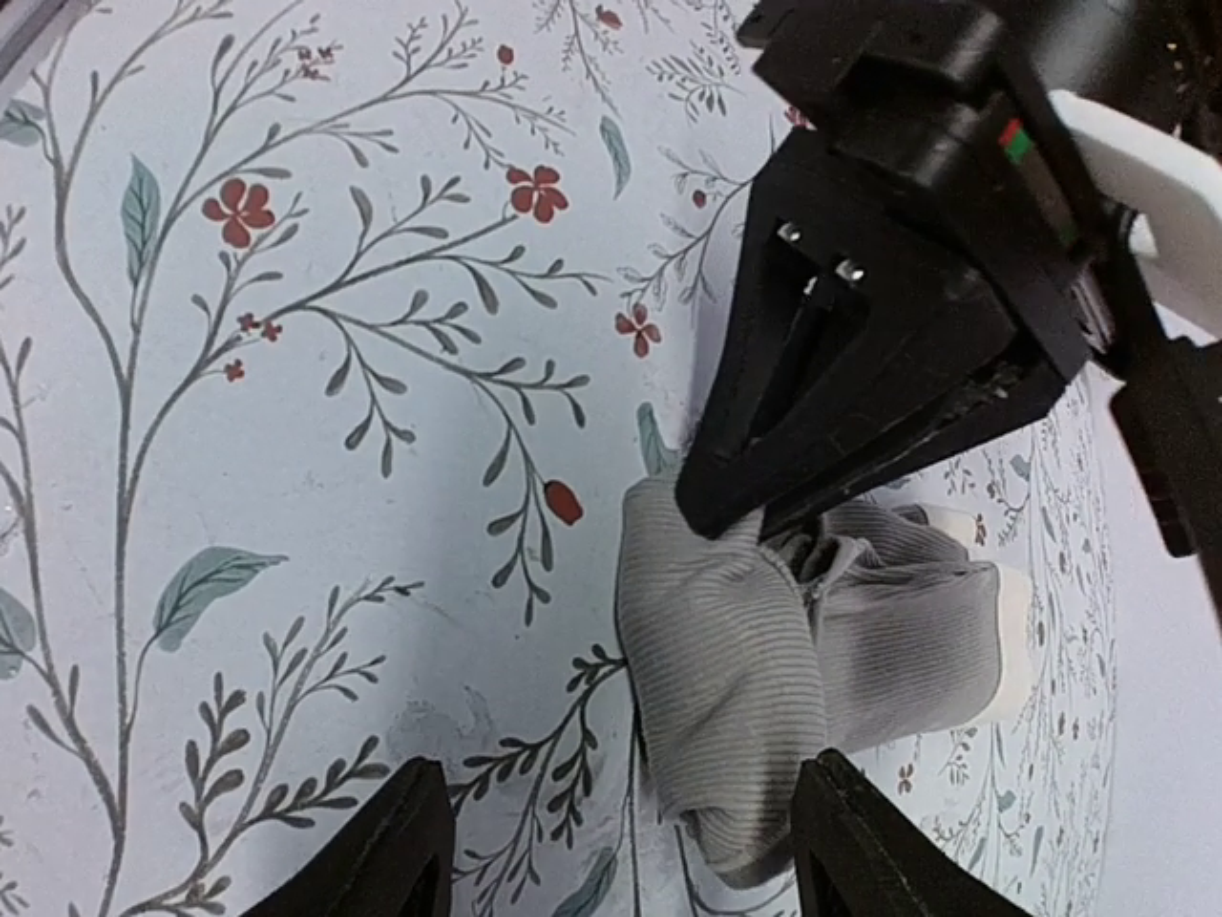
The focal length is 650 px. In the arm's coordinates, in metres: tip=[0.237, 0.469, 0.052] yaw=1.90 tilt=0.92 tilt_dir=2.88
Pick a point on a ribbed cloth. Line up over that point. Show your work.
Ribbed cloth: at (711, 612)
Where the gripper would land: (508, 751)
Gap right in the image ~ 0.032 m
Gap up in the image ~ 0.028 m
Image right, in the arm's axes = (cos(yaw), sin(yaw)) = (cos(1.90), sin(1.90)) = (-0.323, 0.946)
Image up, in the arm's axes = (-sin(yaw), cos(yaw)) = (-0.946, -0.323)
Move = gap right * image right + gap up * image up = 0.032 * (-0.323, 0.946) + 0.028 * (-0.946, -0.323) = (-0.037, 0.021) m
Target = tip + move = (0.237, 0.469) + (-0.037, 0.021) = (0.200, 0.490) m
Distance to move = sqrt((-0.037)**2 + 0.021**2) = 0.043 m
Lined up before the move (within 0.02 m)? 0.043 >= 0.02, so no
